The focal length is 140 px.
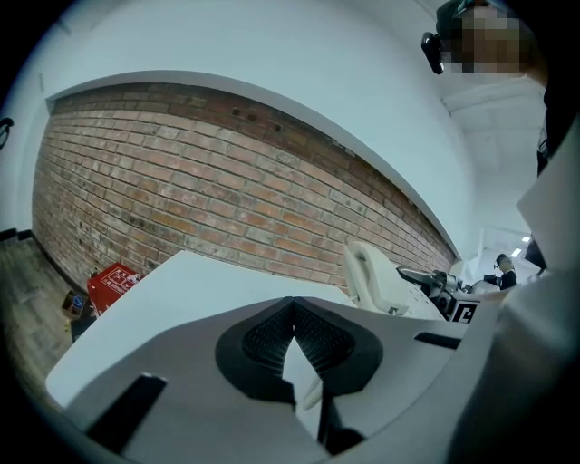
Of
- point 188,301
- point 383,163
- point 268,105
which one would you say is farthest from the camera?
point 383,163

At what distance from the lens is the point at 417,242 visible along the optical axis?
0.88m

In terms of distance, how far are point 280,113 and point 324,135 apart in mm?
218

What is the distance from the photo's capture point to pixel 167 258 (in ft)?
1.54

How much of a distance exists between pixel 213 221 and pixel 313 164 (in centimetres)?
48.0

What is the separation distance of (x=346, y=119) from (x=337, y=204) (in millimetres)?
367

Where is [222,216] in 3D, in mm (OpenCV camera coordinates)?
(-268, -63, 505)

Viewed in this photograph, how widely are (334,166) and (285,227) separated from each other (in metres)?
0.36

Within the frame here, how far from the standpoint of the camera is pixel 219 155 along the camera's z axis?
45.6 cm

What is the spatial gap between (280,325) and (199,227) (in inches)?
21.37

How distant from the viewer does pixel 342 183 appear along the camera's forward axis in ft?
1.99

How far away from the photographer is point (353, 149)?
525 mm

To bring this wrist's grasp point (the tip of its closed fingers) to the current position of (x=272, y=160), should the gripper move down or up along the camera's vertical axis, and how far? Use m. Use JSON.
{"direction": "up", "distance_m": 0.341}

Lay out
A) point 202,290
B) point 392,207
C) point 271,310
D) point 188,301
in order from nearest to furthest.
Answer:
point 271,310, point 188,301, point 202,290, point 392,207

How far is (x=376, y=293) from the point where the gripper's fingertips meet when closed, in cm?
9.5

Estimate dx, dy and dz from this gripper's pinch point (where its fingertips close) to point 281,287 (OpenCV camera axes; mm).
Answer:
(-45, 173, 420)

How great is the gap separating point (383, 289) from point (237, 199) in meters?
0.53

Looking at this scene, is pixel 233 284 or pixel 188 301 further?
pixel 233 284

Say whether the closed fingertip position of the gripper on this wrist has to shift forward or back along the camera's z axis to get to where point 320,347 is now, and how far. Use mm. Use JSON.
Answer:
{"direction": "back", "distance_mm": 37}

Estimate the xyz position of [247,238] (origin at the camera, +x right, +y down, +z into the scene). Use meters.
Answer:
(-0.176, 0.028, 0.548)

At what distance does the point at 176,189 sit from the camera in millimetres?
434

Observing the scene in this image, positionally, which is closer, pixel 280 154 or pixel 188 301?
pixel 188 301

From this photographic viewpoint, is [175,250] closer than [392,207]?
Yes

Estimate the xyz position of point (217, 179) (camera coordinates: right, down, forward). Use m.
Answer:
(-0.280, -0.202, 0.473)

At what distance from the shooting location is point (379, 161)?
0.52m

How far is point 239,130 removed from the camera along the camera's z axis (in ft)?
1.49

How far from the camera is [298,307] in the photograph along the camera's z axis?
0.10 metres
